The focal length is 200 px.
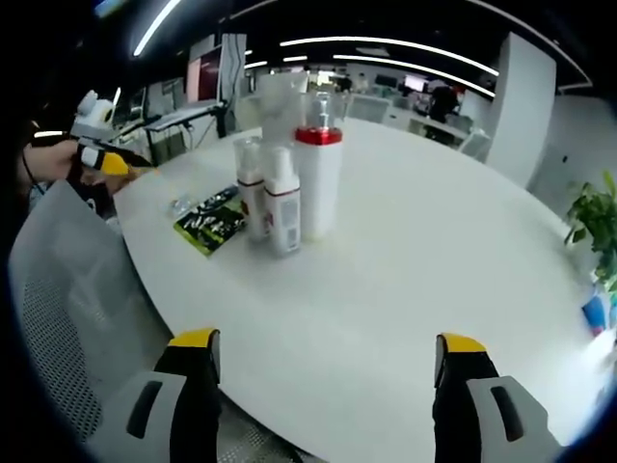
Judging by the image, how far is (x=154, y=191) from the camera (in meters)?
0.335

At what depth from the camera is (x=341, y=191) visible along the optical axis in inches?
13.55

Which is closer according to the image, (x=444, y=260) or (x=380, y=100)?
(x=444, y=260)

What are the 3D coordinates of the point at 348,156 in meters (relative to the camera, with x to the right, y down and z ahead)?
(0.072, -0.209, 0.482)

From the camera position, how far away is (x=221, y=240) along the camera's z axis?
23.5cm

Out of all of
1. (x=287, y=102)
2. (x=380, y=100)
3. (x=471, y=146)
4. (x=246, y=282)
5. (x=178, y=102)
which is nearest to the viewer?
(x=287, y=102)

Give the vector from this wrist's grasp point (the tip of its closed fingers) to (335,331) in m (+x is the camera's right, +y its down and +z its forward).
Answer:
(0.002, 0.026, 0.038)

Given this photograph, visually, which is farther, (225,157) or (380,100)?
(380,100)

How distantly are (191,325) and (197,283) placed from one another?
5.1cm

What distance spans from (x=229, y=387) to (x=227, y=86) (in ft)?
2.715

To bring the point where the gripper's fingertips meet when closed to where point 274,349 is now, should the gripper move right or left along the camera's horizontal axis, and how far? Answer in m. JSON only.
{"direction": "left", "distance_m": 0.050}

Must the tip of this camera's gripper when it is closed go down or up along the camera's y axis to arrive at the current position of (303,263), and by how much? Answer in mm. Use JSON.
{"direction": "up", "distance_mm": 29}

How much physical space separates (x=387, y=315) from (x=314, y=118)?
19.5 centimetres

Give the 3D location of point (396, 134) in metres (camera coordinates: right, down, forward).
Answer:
(0.349, -0.479, 0.795)

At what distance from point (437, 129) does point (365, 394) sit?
2.763 m

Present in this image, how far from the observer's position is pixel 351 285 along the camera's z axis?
204 mm

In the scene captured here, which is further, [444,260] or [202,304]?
[444,260]

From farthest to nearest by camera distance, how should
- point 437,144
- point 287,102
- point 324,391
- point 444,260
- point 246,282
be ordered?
point 437,144
point 444,260
point 246,282
point 287,102
point 324,391

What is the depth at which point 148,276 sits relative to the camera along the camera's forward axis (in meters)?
0.184

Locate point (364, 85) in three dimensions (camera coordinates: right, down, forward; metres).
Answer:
(0.922, -3.184, 3.246)

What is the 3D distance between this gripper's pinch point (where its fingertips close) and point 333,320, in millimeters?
50

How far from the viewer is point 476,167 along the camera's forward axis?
0.647 metres

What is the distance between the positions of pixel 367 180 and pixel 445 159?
1.569 ft

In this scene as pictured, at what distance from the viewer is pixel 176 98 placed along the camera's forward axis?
241.3 centimetres

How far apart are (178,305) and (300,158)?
19.1cm

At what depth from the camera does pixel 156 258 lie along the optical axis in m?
0.205

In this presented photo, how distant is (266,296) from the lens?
18.7 centimetres
